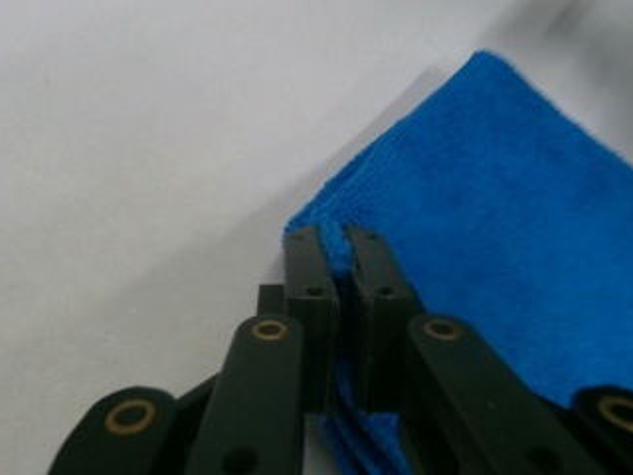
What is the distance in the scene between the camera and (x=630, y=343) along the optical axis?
0.14m

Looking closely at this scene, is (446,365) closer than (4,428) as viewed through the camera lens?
Yes

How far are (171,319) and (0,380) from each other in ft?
0.13

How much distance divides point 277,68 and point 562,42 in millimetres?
156

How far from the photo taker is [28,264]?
4.17 inches

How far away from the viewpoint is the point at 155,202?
123 millimetres

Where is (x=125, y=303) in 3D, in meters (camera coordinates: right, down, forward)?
(-0.050, 0.017, 0.109)

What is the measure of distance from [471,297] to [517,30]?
0.518ft

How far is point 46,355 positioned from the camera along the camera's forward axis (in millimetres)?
99

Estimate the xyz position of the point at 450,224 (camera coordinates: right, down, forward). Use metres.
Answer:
(0.041, -0.004, 0.135)

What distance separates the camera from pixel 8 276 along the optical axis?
10.3cm

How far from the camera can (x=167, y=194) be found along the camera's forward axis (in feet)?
0.41

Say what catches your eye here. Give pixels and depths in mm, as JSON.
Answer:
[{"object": "cloth", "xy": [560, 246], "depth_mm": 150}]

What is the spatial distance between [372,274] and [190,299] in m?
0.06

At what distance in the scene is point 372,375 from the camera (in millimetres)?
79

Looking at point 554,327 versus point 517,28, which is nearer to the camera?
point 554,327

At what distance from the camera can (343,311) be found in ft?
0.30

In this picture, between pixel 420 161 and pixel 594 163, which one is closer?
pixel 420 161
